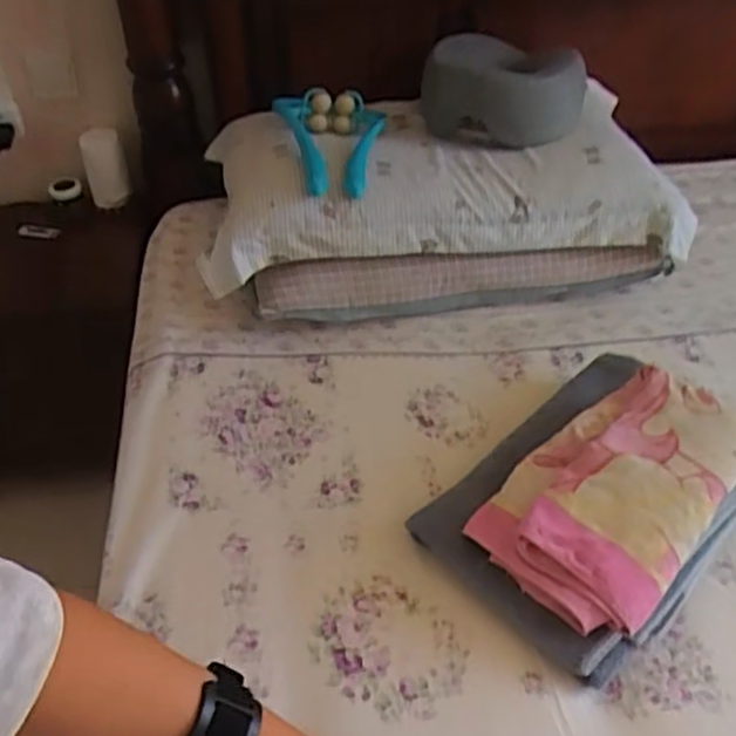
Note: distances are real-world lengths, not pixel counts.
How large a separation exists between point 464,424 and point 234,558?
36.2 centimetres

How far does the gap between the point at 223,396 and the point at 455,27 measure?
0.657m

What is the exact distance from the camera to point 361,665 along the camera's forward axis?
0.835 meters

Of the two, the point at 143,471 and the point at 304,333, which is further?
the point at 304,333

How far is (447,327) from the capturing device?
1248 mm

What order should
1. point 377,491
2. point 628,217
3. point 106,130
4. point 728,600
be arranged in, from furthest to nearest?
point 106,130
point 628,217
point 377,491
point 728,600

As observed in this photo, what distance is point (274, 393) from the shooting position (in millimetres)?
1138

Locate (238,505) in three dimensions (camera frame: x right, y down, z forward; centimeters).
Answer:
(-16.6, 17.7, 100.8)

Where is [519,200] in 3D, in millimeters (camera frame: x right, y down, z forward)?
(219, -241, 1133)

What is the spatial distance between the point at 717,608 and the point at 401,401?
0.477 meters

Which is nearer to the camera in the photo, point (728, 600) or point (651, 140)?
point (728, 600)

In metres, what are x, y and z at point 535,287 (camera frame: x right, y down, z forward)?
(0.260, -0.125, 1.224)

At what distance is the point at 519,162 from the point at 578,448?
47.1cm

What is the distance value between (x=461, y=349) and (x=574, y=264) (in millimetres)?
219

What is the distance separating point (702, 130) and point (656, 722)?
112.4 centimetres

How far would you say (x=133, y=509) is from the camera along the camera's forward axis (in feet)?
3.349

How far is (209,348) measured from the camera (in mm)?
1212

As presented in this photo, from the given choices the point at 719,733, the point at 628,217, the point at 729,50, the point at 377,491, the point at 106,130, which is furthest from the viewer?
the point at 106,130

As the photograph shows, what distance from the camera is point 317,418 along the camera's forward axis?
110.7 cm

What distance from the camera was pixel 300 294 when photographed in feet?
3.906

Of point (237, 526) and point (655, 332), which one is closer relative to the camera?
point (237, 526)

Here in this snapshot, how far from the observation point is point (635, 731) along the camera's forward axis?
783mm

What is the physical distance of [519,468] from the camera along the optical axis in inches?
36.15
